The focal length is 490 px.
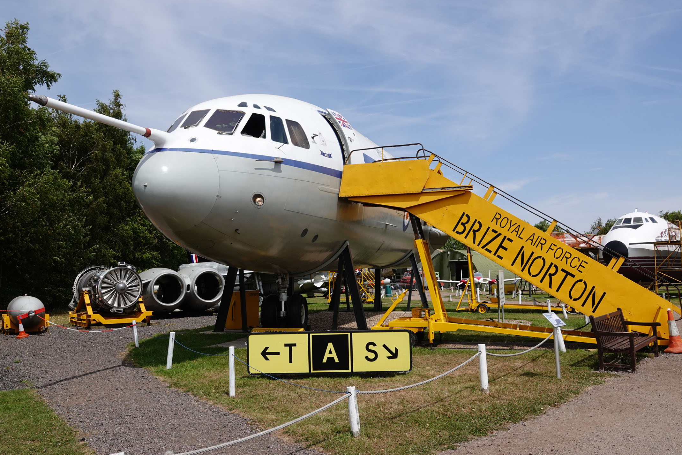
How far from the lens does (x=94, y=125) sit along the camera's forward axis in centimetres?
3510

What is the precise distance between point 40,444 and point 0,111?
2314 centimetres

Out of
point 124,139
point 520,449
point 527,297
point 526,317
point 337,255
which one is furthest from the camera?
point 124,139

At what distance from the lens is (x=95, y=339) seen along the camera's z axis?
1521 cm

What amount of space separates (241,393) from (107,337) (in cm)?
981

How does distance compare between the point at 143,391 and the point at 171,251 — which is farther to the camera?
the point at 171,251

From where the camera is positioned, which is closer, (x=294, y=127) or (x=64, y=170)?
(x=294, y=127)

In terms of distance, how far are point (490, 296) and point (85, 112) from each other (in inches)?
1027

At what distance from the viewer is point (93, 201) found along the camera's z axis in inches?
1285

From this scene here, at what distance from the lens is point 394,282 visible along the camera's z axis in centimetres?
6185

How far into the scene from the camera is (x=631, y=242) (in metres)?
27.8

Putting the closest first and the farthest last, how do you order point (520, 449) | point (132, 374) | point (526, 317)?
point (520, 449) < point (132, 374) < point (526, 317)

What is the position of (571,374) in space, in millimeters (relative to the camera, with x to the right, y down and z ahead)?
(3987, 2541, 8532)

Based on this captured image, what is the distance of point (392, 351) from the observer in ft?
27.7

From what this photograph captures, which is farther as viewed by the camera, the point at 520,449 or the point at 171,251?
the point at 171,251

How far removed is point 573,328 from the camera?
578 inches

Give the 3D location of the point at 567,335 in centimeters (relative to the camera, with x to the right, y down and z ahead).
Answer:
(495, 235, 1078)

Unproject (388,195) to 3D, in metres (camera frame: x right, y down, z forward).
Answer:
(1.10, -0.74, 11.41)

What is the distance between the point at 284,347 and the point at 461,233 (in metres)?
4.92

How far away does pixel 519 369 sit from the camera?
897 centimetres

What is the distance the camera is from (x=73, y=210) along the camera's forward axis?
29411mm

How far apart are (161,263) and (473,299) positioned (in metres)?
29.1

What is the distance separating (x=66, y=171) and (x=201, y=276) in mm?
16271
